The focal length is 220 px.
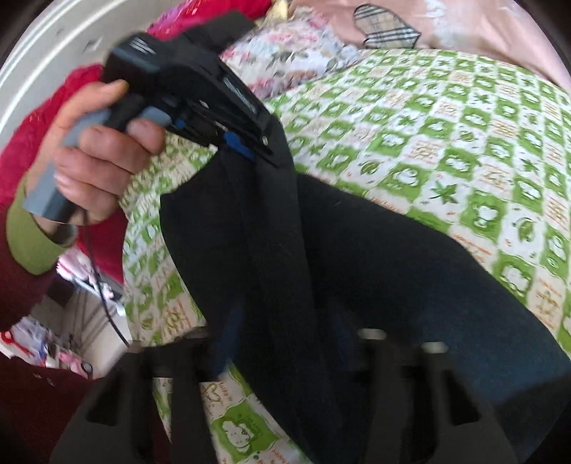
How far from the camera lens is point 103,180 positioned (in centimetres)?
10.9

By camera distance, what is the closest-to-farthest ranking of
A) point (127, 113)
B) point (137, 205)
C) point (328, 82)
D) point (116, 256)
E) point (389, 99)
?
point (127, 113) → point (389, 99) → point (328, 82) → point (137, 205) → point (116, 256)

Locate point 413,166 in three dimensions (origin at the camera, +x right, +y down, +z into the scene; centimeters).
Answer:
(12.3, -6.4, 17.5)

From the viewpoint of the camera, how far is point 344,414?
85mm

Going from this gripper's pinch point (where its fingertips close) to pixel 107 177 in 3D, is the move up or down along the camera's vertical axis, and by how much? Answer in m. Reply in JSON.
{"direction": "up", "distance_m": 0.075}

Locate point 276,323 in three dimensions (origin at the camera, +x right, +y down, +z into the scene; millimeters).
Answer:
(-4, 56, 131)

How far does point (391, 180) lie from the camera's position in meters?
0.179

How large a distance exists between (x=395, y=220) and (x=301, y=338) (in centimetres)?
9.4

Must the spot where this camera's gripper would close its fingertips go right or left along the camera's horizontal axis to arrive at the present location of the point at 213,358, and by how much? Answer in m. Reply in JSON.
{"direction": "left", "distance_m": 0.027}

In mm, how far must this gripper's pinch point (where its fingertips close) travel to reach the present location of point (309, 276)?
22

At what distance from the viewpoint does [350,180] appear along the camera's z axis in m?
0.202

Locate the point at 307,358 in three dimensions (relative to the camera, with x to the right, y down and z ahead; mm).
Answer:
(14, 71, 111)

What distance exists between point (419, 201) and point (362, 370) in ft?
0.471

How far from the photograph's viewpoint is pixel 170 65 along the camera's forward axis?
8.4 cm

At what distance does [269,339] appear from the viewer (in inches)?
5.06

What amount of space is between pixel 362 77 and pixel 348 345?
0.422 m

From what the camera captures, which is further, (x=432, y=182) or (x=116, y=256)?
(x=116, y=256)

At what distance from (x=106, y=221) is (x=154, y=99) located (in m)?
0.596

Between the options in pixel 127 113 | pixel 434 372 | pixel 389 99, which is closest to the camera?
pixel 434 372

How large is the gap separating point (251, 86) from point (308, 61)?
0.463 ft

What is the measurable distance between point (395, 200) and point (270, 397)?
0.576ft

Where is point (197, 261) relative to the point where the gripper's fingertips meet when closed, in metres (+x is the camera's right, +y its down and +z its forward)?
(-0.086, -0.010, 0.077)

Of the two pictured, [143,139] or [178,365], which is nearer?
[178,365]

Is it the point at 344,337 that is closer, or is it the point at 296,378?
the point at 344,337

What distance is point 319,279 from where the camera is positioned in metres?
0.138

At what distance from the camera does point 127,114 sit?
10.4cm

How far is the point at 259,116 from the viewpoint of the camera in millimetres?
147
